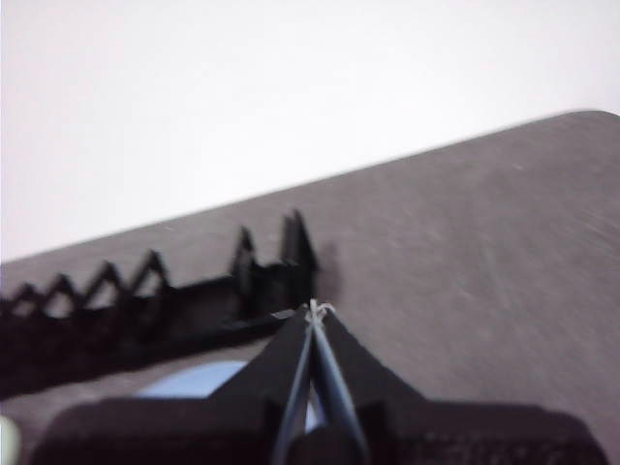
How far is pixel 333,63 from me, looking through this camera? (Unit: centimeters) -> 71.0 cm
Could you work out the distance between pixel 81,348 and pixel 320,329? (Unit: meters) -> 0.426 m
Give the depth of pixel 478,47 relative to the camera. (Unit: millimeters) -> 696 mm
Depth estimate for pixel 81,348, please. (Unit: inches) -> 17.7 in
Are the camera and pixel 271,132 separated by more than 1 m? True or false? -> false
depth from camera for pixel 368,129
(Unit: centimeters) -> 75.9 cm
